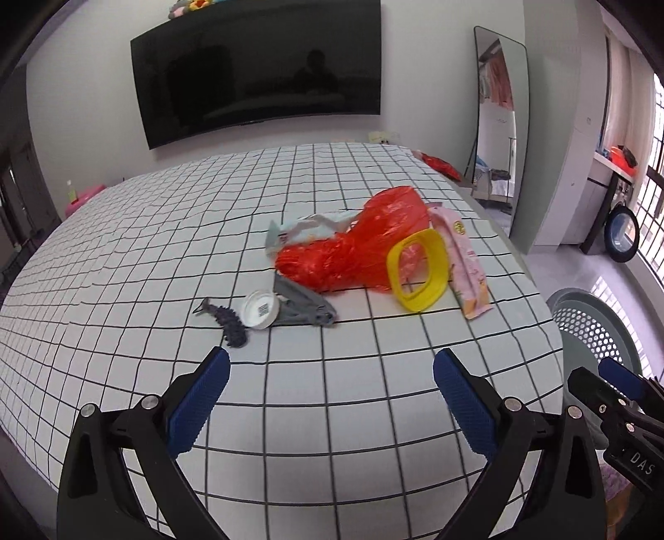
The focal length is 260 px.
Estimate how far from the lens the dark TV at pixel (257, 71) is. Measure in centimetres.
The dark TV at pixel (257, 71) sits about 95.0 centimetres away.
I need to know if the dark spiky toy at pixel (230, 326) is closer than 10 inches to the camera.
Yep
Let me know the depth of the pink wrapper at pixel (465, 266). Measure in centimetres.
Its depth is about 22.6 centimetres.
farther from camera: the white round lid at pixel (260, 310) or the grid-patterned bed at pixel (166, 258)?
That's the grid-patterned bed.
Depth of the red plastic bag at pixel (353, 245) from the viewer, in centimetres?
Somewhere near 23.2 centimetres.
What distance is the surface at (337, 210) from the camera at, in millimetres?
It's roughly 366 millimetres from the lens.
